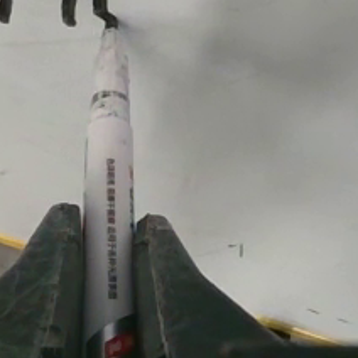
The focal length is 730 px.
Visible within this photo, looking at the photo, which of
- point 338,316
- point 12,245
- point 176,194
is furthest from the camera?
point 12,245

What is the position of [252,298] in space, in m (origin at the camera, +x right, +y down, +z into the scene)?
(0.027, 0.045, 0.281)

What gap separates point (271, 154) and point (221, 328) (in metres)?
0.118

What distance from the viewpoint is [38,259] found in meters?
0.113

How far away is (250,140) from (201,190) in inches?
1.25

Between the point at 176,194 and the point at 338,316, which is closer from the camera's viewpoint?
the point at 176,194

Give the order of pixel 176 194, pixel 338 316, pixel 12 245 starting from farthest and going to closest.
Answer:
pixel 12 245
pixel 338 316
pixel 176 194

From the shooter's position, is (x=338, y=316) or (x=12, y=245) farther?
(x=12, y=245)

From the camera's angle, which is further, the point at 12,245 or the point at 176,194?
the point at 12,245

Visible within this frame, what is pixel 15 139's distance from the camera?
231 millimetres

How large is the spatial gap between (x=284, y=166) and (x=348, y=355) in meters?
0.171

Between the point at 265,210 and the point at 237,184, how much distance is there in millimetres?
14

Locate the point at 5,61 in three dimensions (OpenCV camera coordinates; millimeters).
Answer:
(-48, -32, 198)

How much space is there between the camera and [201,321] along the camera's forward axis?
3.55 inches

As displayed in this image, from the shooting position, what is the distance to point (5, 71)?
20.2cm

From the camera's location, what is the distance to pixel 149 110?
20.0 cm

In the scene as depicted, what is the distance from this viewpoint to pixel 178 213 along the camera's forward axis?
9.49 inches

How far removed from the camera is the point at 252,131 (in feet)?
0.643

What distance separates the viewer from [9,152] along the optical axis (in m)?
0.239

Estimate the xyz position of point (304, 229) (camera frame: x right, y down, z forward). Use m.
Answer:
(0.038, 0.015, 0.229)

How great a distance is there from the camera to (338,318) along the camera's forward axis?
0.275 m

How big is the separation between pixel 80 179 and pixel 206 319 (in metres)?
0.155

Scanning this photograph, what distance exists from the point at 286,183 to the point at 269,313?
3.63 inches
